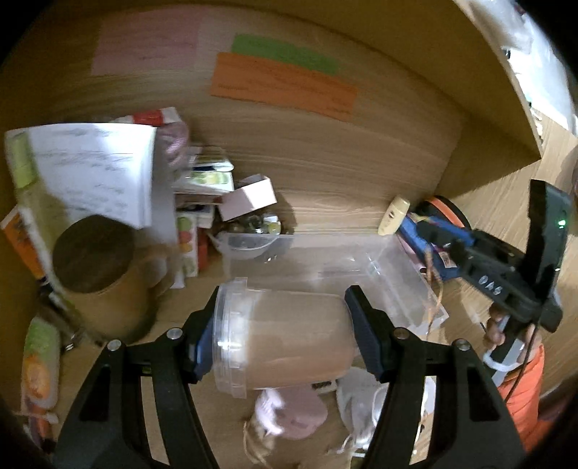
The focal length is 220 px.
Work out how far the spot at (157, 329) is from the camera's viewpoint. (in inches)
7.9 in.
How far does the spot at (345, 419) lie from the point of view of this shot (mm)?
164 mm.
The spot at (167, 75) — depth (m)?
0.188 m.
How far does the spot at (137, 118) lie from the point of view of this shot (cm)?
16.0 cm.
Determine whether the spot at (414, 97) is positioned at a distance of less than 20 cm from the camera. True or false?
False.
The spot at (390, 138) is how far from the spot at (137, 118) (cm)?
38.5 cm.
